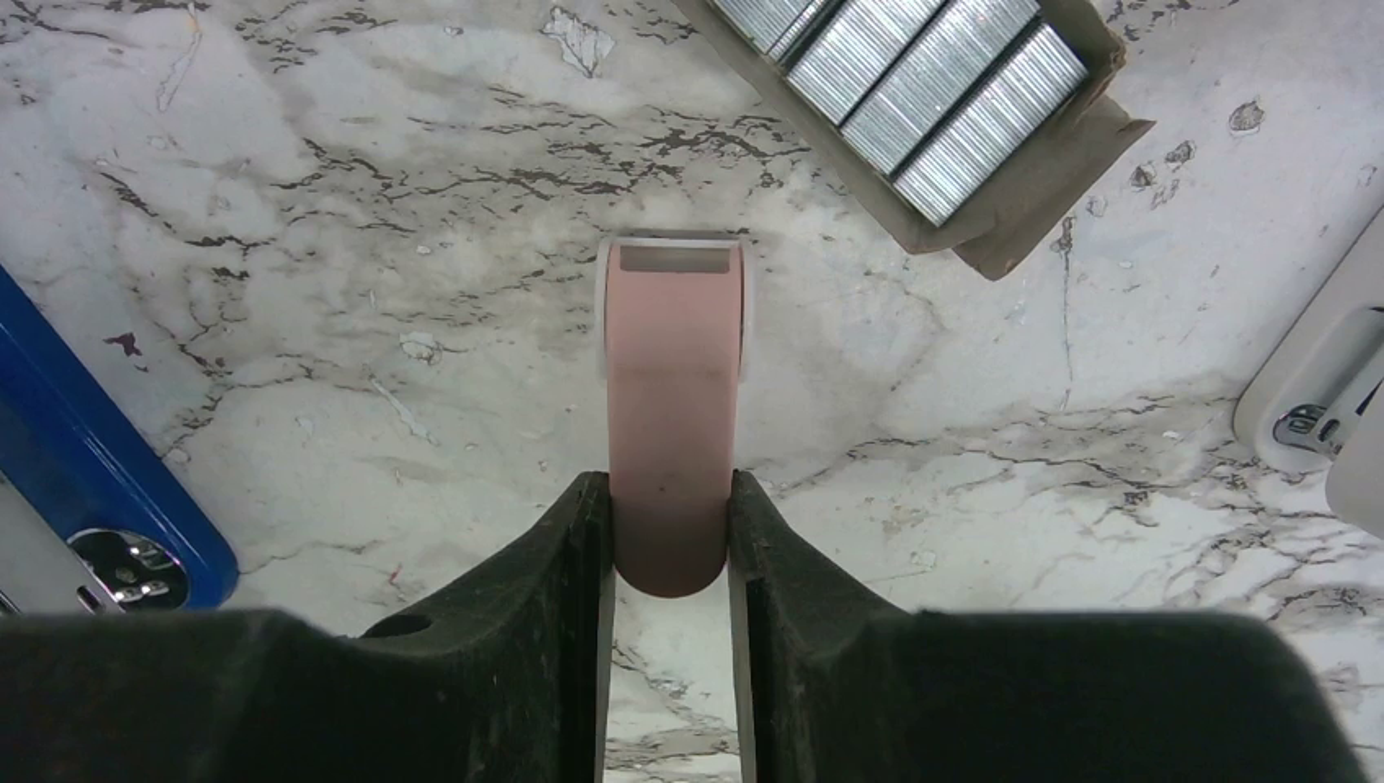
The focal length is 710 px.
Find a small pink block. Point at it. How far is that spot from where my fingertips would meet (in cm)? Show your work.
Where the fingertips would meet: pixel (671, 485), depth ≈ 14.9 cm
Small pink block: pixel (669, 392), depth ≈ 11.6 cm
Forward = object depth - fingertip depth = 11.6 - 14.9 = -3.3 cm
Right of the fingertips ≈ 0.1 cm
Down from the fingertips ≈ -1.9 cm
Straight-line distance = √(forward² + right² + down²) = √((-3.3)² + 0.1² + (-1.9)²) = 3.8 cm
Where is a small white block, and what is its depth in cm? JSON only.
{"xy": [1313, 392], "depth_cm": 14.5}
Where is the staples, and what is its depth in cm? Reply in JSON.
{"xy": [934, 85], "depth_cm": 11.8}
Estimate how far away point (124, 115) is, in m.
0.126
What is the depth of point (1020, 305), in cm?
14.5
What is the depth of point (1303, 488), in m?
0.169
